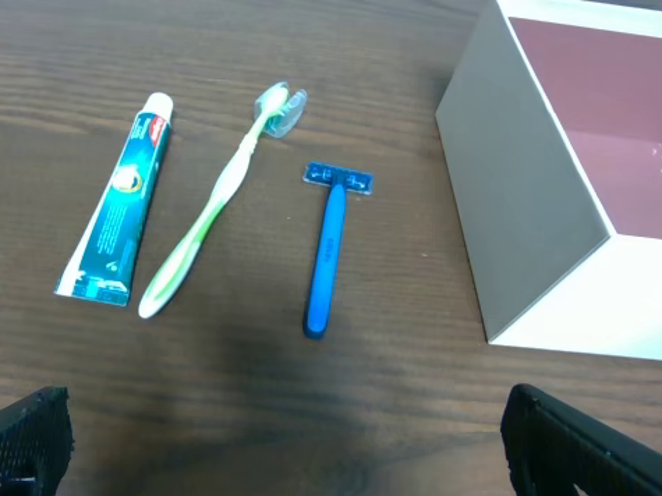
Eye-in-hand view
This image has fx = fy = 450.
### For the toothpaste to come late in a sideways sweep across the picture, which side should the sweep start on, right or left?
right

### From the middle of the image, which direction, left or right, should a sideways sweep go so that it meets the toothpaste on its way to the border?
left

